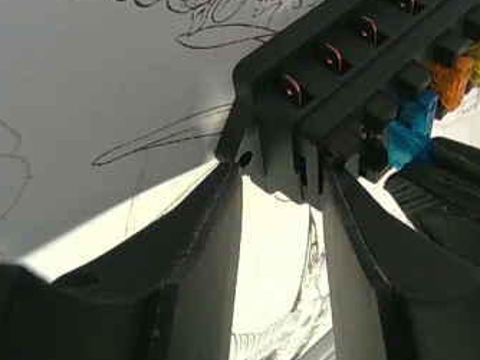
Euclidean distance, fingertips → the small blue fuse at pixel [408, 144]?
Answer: 3.9 cm
